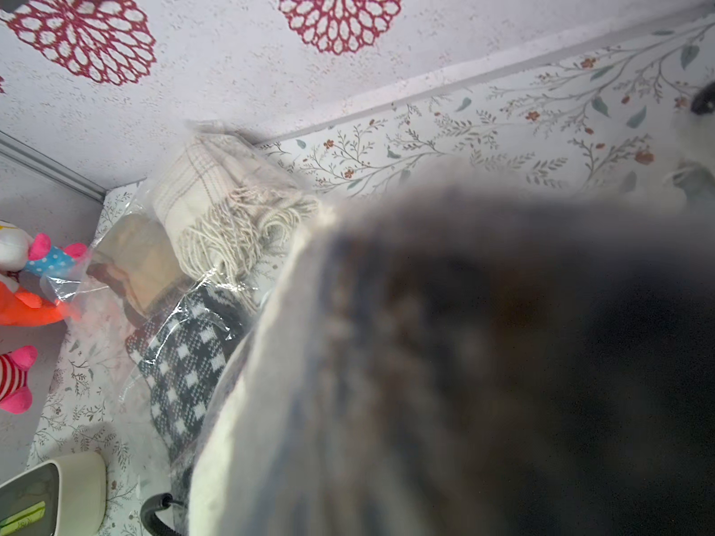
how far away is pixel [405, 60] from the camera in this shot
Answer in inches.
18.9 in

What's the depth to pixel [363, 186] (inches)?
18.7 in

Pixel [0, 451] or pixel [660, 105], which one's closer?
Pixel [660, 105]

